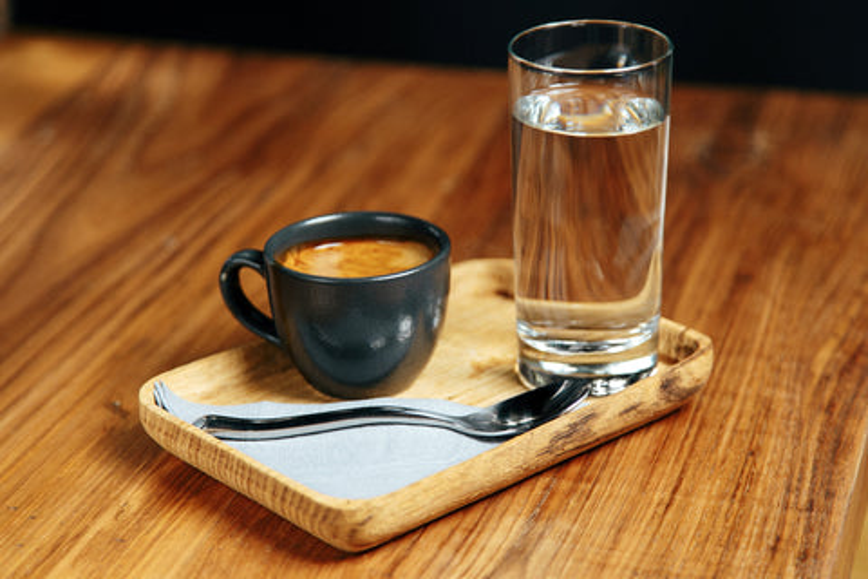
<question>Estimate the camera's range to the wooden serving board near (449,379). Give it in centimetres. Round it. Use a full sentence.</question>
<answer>By my estimate, the wooden serving board near (449,379) is 61 cm from the camera.</answer>
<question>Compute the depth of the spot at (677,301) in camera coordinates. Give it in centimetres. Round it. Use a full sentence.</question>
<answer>The depth of the spot at (677,301) is 68 cm.</answer>
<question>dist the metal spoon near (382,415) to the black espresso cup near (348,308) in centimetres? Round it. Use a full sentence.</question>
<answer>A string stretched from the metal spoon near (382,415) to the black espresso cup near (348,308) would measure 4 cm.</answer>
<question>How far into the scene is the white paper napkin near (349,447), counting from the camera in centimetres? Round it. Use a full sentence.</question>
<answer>Relative to the camera, the white paper napkin near (349,447) sits at a depth of 55 cm.</answer>
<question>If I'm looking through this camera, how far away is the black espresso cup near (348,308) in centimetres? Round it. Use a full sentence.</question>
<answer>Relative to the camera, the black espresso cup near (348,308) sits at a depth of 57 cm.</answer>
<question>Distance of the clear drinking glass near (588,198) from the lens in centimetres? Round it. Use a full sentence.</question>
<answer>By my estimate, the clear drinking glass near (588,198) is 57 cm from the camera.</answer>
